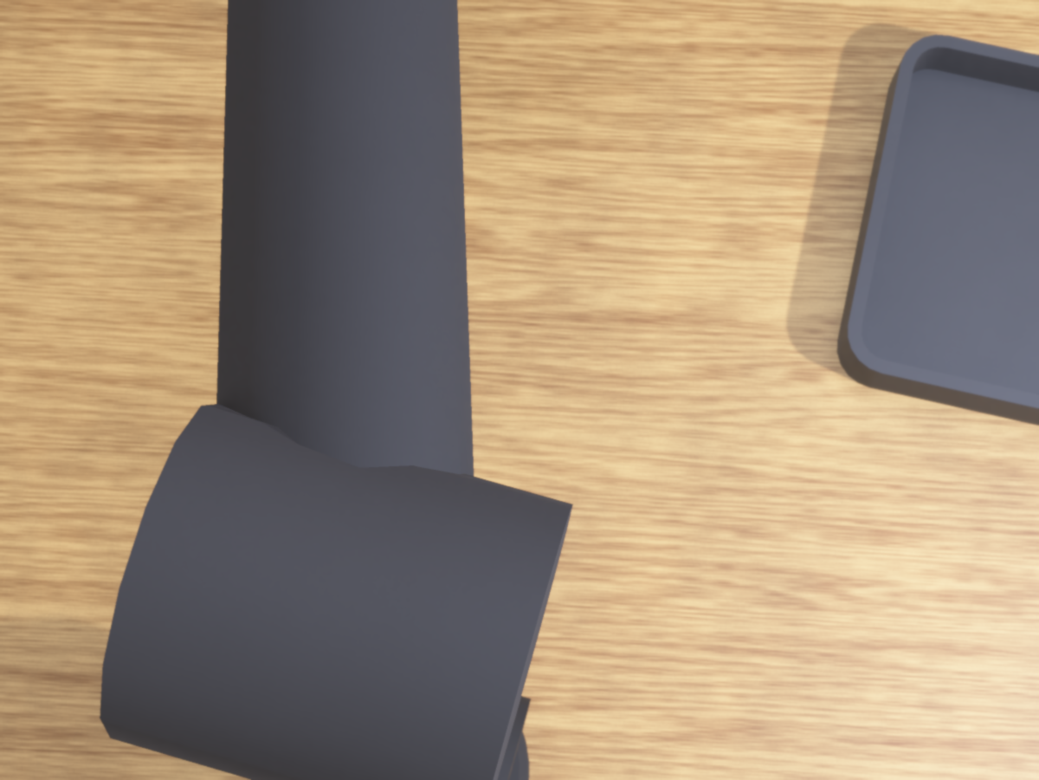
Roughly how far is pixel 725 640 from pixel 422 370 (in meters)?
0.432

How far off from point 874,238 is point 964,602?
0.157 m

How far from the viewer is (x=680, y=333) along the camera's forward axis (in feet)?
2.800

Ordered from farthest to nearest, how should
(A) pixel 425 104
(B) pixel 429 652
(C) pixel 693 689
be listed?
1. (C) pixel 693 689
2. (A) pixel 425 104
3. (B) pixel 429 652

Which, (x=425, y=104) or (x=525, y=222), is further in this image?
(x=525, y=222)

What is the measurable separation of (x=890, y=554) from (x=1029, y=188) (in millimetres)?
173

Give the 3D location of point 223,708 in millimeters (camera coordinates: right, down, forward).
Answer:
(-58, 62, 389)

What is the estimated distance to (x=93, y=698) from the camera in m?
0.820

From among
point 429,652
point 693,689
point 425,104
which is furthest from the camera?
point 693,689

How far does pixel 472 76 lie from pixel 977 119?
0.223 m

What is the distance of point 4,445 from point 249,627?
1.604 feet

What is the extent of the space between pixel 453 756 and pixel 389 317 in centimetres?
9.6

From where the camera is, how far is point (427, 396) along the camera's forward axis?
0.420 meters

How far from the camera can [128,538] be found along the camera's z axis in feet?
2.737

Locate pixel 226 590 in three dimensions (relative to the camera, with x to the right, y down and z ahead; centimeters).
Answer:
(-5.7, 3.9, 38.5)

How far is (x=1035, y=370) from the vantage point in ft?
2.779

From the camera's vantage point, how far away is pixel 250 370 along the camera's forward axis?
0.421 meters

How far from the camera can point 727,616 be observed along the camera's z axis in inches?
32.59

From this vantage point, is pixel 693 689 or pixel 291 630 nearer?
pixel 291 630

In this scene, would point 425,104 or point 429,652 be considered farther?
point 425,104

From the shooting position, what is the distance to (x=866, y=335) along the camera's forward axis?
0.850 m

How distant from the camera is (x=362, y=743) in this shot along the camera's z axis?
15.22 inches

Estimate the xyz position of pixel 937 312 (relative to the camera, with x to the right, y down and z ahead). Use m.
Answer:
(0.180, -0.033, 0.852)
